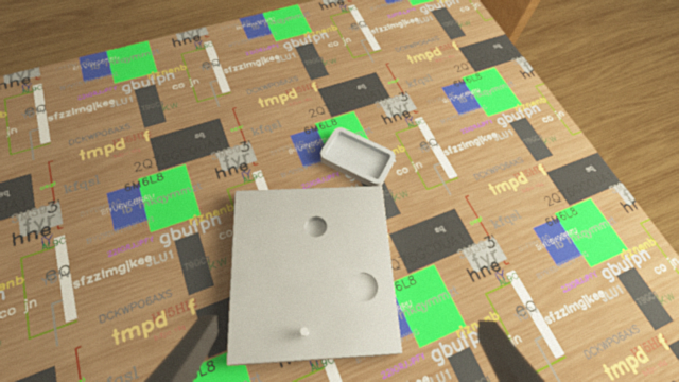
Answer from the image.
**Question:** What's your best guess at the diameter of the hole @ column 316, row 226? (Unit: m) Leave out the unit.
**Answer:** 0.022

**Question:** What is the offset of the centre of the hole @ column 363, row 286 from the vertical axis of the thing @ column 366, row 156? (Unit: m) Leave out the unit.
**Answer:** 0.145

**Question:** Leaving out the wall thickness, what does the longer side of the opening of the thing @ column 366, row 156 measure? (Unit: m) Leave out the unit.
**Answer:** 0.066

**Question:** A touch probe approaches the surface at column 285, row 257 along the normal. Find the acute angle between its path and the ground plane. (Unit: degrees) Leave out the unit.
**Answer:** 90

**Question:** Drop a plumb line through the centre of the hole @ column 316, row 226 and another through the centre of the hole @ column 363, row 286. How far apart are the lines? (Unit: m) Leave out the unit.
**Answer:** 0.074

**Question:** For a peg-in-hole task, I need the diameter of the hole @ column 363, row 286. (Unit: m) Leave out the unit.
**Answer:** 0.027

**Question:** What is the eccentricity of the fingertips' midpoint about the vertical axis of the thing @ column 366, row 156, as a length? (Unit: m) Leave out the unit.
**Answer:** 0.211

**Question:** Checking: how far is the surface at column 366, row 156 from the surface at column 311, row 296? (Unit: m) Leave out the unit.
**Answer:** 0.167

